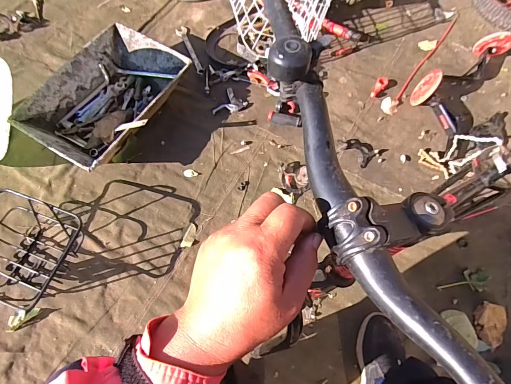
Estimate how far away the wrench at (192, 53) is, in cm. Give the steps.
Edge pixels: (179, 27), (203, 72)
True span across the view ≈ 17.5 cm
Span in the image = sqrt((203 - 179)^2 + (72 - 27)^2) = 51 px
Focal length ≈ 310 px
Depth = focal length * true span / span in the image = 310 * 17.5 / 51 = 106.4 cm
